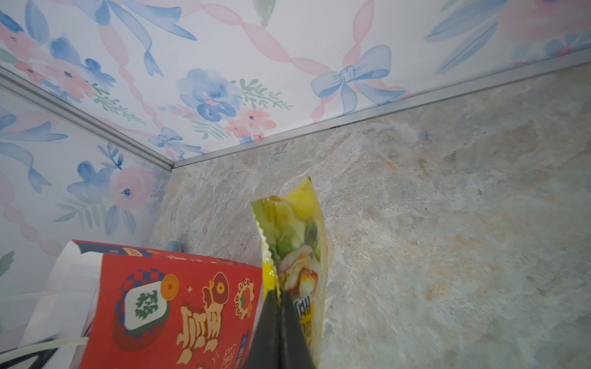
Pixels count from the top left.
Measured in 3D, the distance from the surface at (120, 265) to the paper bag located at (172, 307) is 7.6 cm.
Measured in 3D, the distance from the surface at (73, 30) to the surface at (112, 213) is 46.1 cm.
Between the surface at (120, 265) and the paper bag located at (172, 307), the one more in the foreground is the surface at (120, 265).
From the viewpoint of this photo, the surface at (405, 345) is 26.2 cm away.
